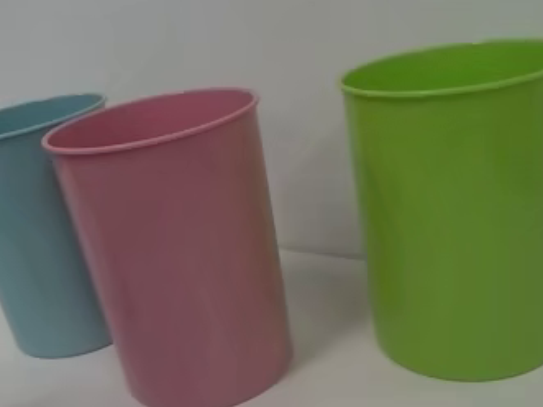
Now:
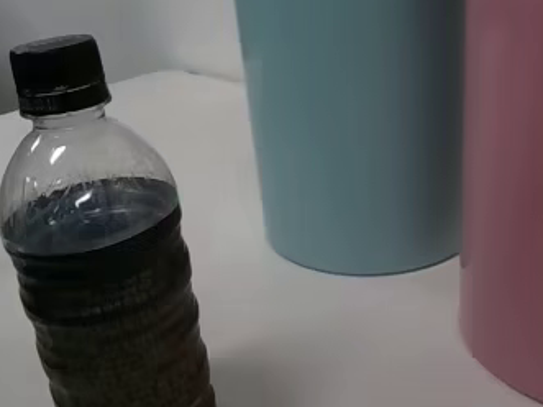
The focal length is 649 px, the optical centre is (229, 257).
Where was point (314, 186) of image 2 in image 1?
[29, 305]
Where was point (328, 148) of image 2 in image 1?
[31, 281]
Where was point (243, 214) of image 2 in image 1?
[1, 326]
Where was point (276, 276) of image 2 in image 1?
[19, 367]
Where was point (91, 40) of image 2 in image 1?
out of view
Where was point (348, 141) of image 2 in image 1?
[42, 276]
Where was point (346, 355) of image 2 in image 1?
out of view
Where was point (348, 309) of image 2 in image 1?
[63, 380]
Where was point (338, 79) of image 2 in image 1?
[25, 241]
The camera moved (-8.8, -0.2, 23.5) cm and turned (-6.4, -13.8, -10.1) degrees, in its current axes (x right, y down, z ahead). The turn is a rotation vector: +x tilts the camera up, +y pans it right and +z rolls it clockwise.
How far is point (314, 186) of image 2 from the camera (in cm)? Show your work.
Same point in image 1: (29, 305)
Lens distortion: small
With the camera's turn undone = (29, 305) rotated by (6.4, 13.8, 10.1) degrees = (192, 211)
Shift in x = 192 - 314 = -122 px
Pixels from centre = 192 - 229 = -37 px
Depth = (focal length * move right - pixels from centre * move ahead) / shift = (649 * (-8.8) - (-37) * 23.5) / (-122) = (-5711.2 - (-869.5)) / (-122) = -4841.7 / (-122) = 39.7 cm
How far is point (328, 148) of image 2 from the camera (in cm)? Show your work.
Same point in image 1: (31, 281)
Lens distortion: small
With the camera's turn undone = (31, 281) rotated by (6.4, 13.8, 10.1) degrees = (197, 189)
Shift in x = 197 - 328 = -131 px
Pixels from centre = 197 - 229 = -32 px
Depth = (focal length * move right - pixels from centre * move ahead) / shift = (649 * (-8.8) - (-32) * 23.5) / (-131) = (-5711.2 - (-752)) / (-131) = -4959.2 / (-131) = 37.9 cm
